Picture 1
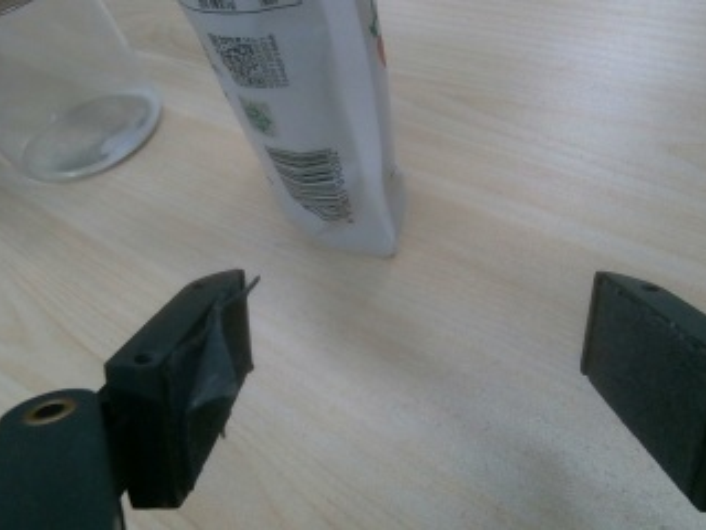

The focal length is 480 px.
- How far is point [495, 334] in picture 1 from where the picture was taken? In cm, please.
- 15.9 cm
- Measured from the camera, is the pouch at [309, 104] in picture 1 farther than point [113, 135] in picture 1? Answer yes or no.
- no
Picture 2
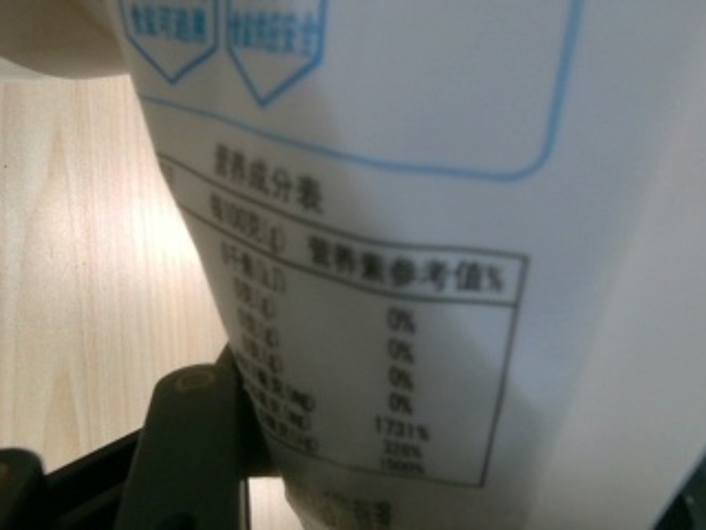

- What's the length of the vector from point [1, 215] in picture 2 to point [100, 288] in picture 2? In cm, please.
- 4.8 cm
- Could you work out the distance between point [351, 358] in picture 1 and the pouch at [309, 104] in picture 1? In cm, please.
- 8.2 cm
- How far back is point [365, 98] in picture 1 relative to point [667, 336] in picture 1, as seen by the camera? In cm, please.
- 6.4 cm
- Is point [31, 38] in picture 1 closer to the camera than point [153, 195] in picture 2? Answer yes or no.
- yes
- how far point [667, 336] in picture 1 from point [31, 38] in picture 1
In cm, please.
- 22.3 cm
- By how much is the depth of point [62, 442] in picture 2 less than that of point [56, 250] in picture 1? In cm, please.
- 4.7 cm
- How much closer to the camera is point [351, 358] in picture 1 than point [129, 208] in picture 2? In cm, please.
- 3.5 cm
